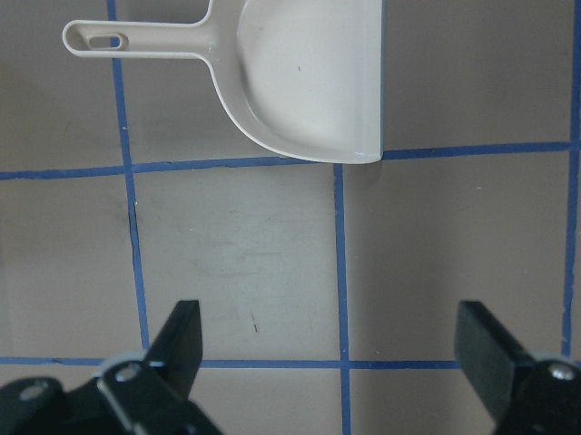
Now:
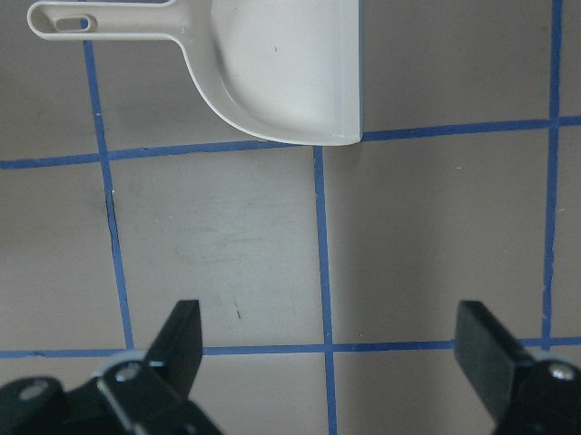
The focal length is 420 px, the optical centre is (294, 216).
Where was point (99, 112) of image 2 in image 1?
[125, 126]
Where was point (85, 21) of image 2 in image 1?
[117, 39]
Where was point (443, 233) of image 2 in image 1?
[462, 252]
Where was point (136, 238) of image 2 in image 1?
[157, 250]
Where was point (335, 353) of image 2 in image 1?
[351, 370]
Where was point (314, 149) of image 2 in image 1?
[334, 166]
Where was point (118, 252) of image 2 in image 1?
[139, 263]
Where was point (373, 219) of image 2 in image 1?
[392, 237]
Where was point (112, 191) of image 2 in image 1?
[134, 203]
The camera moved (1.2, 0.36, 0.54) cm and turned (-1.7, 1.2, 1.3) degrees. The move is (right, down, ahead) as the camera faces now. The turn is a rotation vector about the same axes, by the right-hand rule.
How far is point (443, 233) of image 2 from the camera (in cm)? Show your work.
In image 1: (462, 252)
Lens distortion: small
Without the rotation = (462, 252) rotated by (1.7, -1.2, -1.3) degrees = (452, 236)
Shift in x = 452 - 443 = 9 px, too small to triangulate
Estimated depth: about 45.6 cm
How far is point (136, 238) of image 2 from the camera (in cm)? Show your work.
In image 1: (157, 250)
Lens distortion: small
Without the rotation = (157, 250) rotated by (1.7, -1.2, -1.3) degrees = (148, 241)
Shift in x = 148 - 136 = 12 px
Pixels from centre = 148 - 294 = -146 px
Depth = (focal length * move right - pixels from centre * move ahead) / shift = (420 * 1.2 - (-146) * 0.54) / 12 = (504 - (-78.84)) / 12 = 582.84 / 12 = 48.6 cm
